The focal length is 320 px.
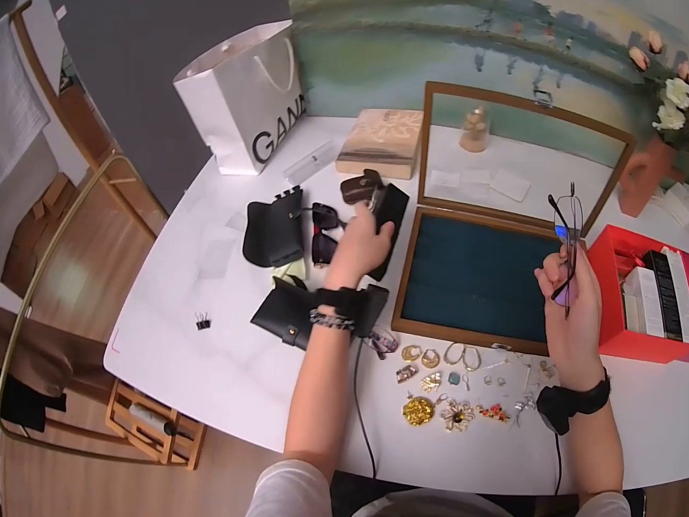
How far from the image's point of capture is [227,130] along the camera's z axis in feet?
2.213

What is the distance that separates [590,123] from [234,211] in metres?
0.720

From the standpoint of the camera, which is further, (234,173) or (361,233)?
(234,173)

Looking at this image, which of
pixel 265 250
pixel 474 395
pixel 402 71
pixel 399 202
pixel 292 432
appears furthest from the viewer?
pixel 402 71

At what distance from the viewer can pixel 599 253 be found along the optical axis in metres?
0.456

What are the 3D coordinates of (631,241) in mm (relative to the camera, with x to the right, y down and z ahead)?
(545, -50, 431)

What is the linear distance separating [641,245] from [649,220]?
222 millimetres

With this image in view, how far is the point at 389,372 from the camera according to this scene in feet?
1.506

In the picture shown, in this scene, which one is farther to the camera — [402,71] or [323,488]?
[402,71]

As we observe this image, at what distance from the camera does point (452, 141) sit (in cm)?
77.3

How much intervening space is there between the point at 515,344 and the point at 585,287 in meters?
0.221

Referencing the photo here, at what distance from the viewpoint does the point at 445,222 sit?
22.74 inches

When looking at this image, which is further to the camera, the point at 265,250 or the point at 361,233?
the point at 265,250

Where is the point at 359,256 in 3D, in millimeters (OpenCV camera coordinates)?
(19, -2, 397)

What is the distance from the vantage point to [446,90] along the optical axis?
0.416 metres

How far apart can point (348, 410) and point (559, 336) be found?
0.916ft

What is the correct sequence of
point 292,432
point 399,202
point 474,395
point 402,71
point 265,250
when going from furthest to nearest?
point 402,71
point 265,250
point 399,202
point 474,395
point 292,432

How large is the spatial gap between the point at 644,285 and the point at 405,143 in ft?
1.950

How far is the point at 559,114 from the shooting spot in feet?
1.188

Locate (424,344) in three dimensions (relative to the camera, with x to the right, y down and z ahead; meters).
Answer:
(0.125, 0.135, 0.481)

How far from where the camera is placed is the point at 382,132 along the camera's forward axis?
2.439 feet

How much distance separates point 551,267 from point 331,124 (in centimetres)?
74.3

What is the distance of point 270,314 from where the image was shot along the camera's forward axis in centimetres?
52.2
